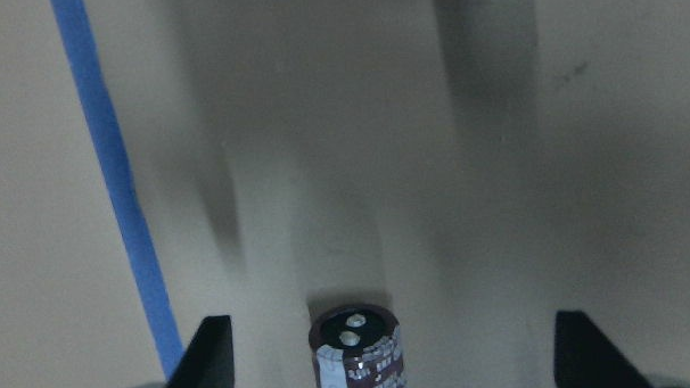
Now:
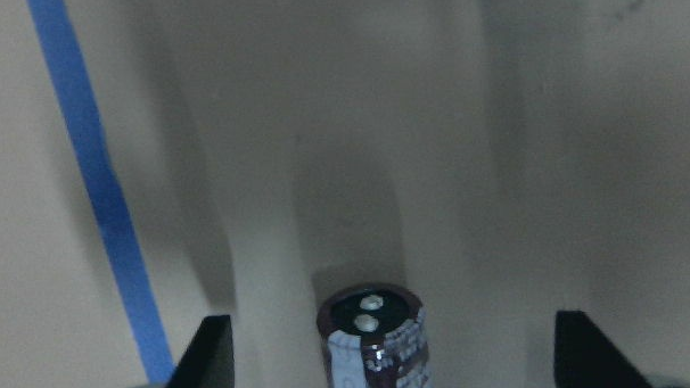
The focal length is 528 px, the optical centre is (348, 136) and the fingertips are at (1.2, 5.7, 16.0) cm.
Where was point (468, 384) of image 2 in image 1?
out of view
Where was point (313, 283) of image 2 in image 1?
[307, 303]
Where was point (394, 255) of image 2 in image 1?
[376, 279]
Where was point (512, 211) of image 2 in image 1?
[482, 241]
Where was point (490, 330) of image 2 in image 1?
[461, 344]
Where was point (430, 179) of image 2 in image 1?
[408, 213]
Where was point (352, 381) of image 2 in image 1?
out of view
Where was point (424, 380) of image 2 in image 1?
out of view
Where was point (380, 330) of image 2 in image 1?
[361, 345]
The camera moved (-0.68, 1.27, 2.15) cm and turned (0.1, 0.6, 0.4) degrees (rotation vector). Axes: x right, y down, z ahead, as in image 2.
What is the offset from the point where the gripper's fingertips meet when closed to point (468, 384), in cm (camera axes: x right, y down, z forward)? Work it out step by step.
Same point in image 1: out of view, so can't triangulate
Estimated depth ≈ 18.0 cm
Right of the camera = (x − centre x) × depth ÷ focal length = (468 − 348) × 18.0 ÷ 528 = 4.1 cm
Down from the camera = (y − centre y) × depth ÷ focal length = (384 − 136) × 18.0 ÷ 528 = 8.5 cm
From the fingertips = (right, down, depth) − fingertips = (4.1, 8.5, 18.0) − (1.2, 5.7, 16.0) = (2.9, 2.8, 2.0) cm
Would the fingertips close on that exact spot? no
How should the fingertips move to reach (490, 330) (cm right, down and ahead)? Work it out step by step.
Same point in image 1: (461, 344)
Lens distortion: small
Without the rotation = (461, 344) rotated by (-0.1, -0.6, -0.4) degrees = (457, 344)
Shift in x = 457 − 490 = -33 px
Pixels from centre = 457 − 348 = 109 px
Depth = (focal length × move right − pixels from centre × move ahead) ÷ shift = (528 × (-0.68) − 109 × 2.15) ÷ (-33) = (-359.04 − 234.35) ÷ (-33) = -593.39 ÷ (-33) = 18.0 cm
Right of the camera = (x − centre x) × depth ÷ focal length = (490 − 348) × 18.0 ÷ 528 = 4.8 cm
Down from the camera = (y − centre y) × depth ÷ focal length = (330 − 136) × 18.0 ÷ 528 = 6.6 cm
From the fingertips = (right, down, depth) − fingertips = (4.8, 6.6, 18.0) − (1.2, 5.7, 16.0) = (3.6, 0.9, 2.0) cm
Would the fingertips close on that exact spot? no
